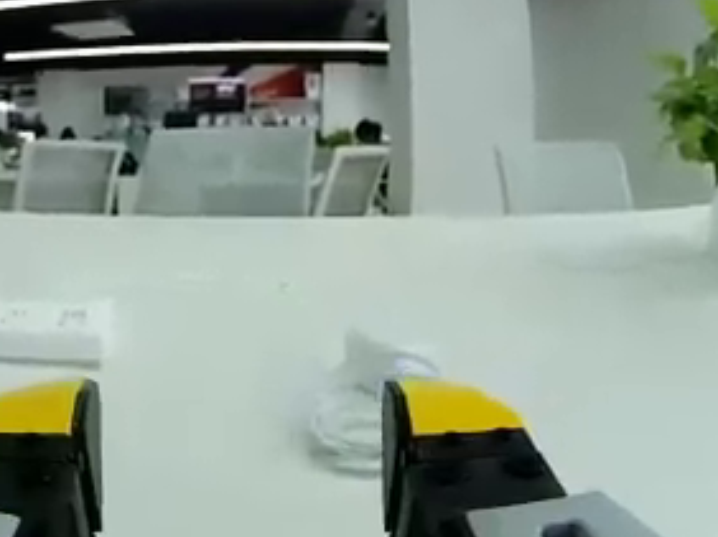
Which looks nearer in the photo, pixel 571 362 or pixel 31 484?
pixel 31 484

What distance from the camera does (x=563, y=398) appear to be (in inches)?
12.74

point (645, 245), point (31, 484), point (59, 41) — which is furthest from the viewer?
point (59, 41)

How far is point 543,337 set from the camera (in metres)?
0.430

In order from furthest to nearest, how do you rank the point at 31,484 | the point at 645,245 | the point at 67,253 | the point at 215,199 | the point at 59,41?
1. the point at 59,41
2. the point at 215,199
3. the point at 645,245
4. the point at 67,253
5. the point at 31,484

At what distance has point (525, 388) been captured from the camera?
343 mm

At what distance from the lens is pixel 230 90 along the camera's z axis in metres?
4.256

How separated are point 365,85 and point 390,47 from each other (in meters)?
1.436

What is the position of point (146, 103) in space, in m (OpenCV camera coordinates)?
(-1.793, -1.385, 4.143)

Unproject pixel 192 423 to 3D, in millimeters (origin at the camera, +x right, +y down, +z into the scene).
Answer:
(-88, 91, 285)

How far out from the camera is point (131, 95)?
4103 mm

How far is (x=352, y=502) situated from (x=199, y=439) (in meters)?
0.092

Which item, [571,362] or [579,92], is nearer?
[571,362]

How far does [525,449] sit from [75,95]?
190.93 inches

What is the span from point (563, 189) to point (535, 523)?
1417mm

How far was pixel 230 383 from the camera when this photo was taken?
341mm

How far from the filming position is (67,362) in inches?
13.03

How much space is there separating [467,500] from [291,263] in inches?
24.71

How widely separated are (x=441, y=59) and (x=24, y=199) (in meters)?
2.160

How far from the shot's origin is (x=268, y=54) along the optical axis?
13.951ft

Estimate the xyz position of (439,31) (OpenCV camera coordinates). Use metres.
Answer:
(0.472, -1.235, 2.673)

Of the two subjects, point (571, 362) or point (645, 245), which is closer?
point (571, 362)

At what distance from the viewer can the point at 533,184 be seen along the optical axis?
1348 mm
